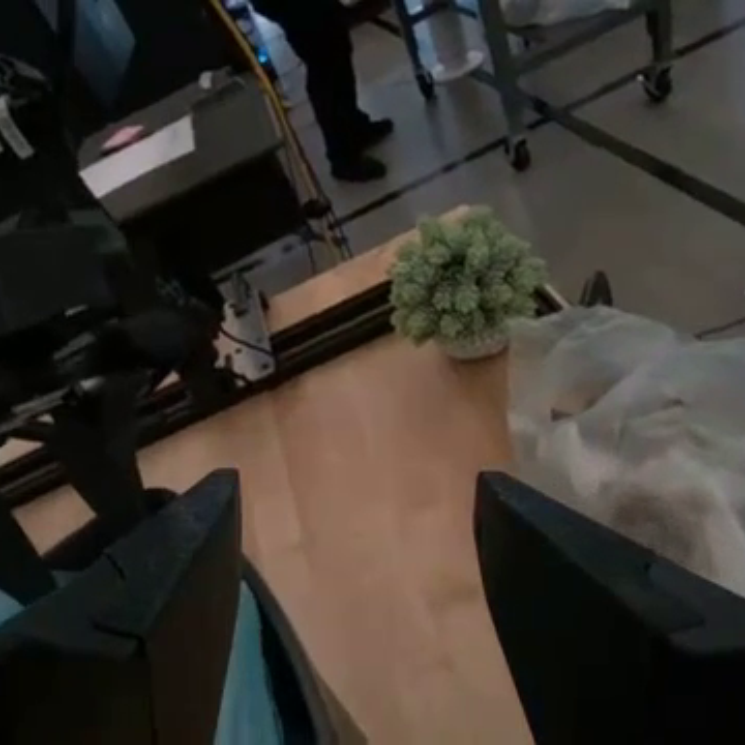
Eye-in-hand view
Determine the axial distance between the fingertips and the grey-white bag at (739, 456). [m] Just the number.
0.274
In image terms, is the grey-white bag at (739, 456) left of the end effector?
No.
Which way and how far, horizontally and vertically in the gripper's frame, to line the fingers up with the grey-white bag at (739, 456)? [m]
right 0.269 / down 0.138
